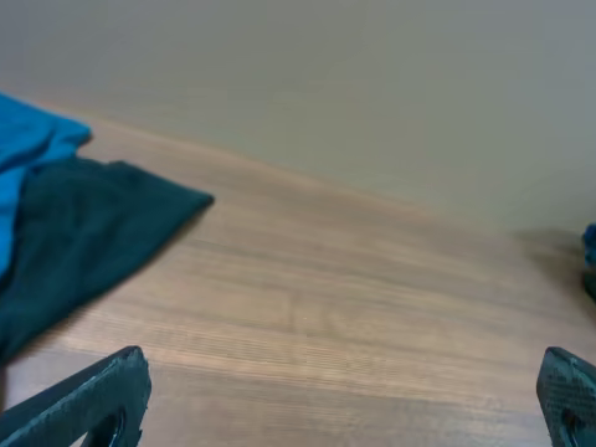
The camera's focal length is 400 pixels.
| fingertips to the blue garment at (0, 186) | 36.4 cm. |
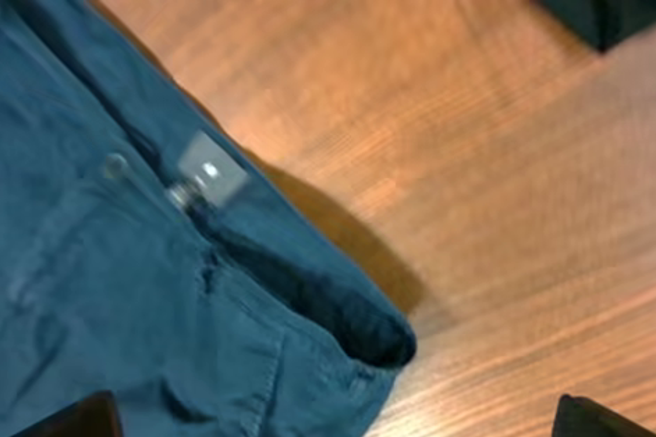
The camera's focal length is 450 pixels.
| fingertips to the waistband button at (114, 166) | 27.9 cm. |
